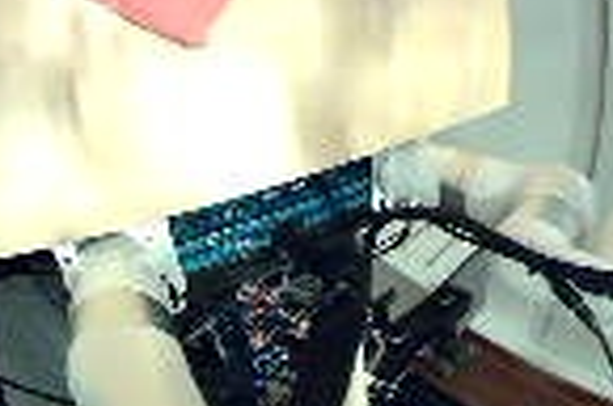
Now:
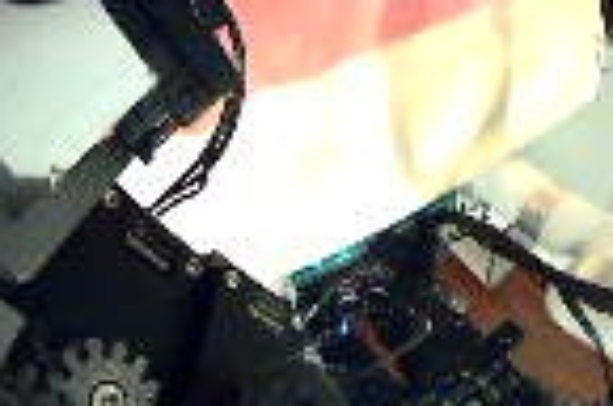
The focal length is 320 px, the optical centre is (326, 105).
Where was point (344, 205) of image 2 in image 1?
[232, 129]
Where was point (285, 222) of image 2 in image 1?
[163, 129]
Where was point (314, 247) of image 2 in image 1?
[197, 183]
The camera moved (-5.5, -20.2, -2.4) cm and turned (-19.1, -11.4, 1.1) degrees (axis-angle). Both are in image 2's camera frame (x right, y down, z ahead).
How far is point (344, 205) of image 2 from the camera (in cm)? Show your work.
Match in image 1: (232, 129)
Lens distortion: small
Corrected for the turn = (232, 129) rotated by (19.1, 11.4, -1.1) degrees = (296, 22)
Shift in y = 22 - 205 = -183 px
Pixels from centre = 22 - 105 = -83 px
Depth = (focal length * move down - pixels from centre * move ahead) / shift = (320 * (-20.2) - (-83) * (-2.4)) / (-183) = (-6464 - 199.2) / (-183) = -6663.2 / (-183) = 36.4 cm
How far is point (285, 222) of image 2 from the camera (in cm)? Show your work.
Match in image 1: (163, 129)
Lens distortion: too large to triangulate
Depth: about 33.4 cm
